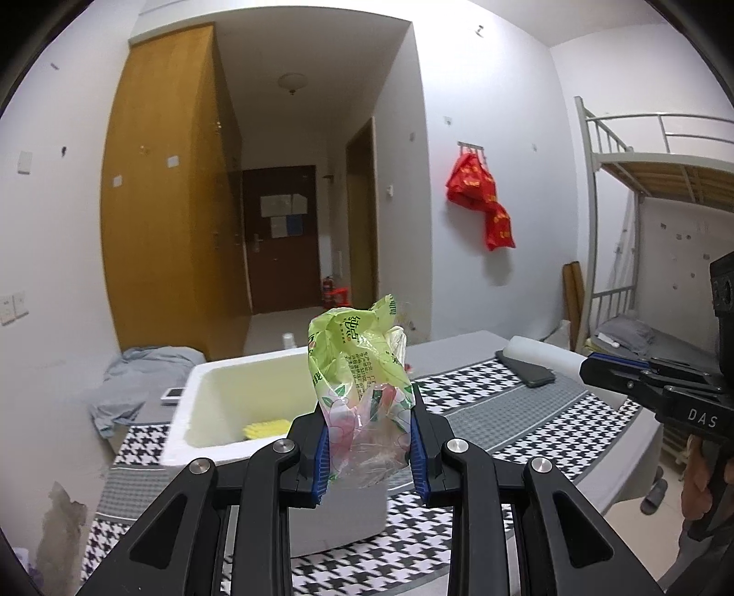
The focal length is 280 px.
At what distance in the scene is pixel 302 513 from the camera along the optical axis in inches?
7.42

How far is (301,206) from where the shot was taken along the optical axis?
364.3cm

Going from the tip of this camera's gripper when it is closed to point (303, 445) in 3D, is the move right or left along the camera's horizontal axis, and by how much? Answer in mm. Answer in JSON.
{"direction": "left", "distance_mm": 21}

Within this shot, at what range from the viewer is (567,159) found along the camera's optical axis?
1.700 m

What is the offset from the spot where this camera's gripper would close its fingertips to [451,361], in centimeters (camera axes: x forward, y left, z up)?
(50.6, -19.2, -6.3)

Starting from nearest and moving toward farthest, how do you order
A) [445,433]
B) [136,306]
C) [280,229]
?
[445,433] < [136,306] < [280,229]

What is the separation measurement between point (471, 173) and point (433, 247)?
0.497 meters

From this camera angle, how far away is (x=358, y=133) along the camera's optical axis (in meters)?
2.233

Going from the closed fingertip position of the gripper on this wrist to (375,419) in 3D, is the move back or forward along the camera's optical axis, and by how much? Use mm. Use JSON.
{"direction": "back", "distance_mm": 36}

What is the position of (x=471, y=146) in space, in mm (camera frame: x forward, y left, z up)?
(1409, -626, 1055)

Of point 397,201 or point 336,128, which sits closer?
point 397,201

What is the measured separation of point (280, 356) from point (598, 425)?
1.704 ft

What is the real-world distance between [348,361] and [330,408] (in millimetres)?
21

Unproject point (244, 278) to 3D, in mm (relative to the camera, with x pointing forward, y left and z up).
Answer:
(3345, 1598, 515)

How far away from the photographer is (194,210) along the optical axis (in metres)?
1.232

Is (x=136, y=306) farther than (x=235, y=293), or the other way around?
(x=235, y=293)

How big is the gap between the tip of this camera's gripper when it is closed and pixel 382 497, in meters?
0.154

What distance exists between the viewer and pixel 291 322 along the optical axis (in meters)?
3.413

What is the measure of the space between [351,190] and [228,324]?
1822 mm

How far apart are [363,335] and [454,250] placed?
61.80 inches

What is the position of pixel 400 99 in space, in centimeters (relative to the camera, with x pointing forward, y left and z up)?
(147.1, -21.2, 148.3)

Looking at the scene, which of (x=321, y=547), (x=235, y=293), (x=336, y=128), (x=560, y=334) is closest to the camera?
(x=321, y=547)

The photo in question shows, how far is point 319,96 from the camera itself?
2.242 metres

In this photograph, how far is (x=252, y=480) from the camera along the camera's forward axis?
0.062 meters

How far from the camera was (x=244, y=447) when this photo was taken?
0.546 ft

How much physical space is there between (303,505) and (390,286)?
2.098m

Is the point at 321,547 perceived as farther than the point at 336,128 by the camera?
No
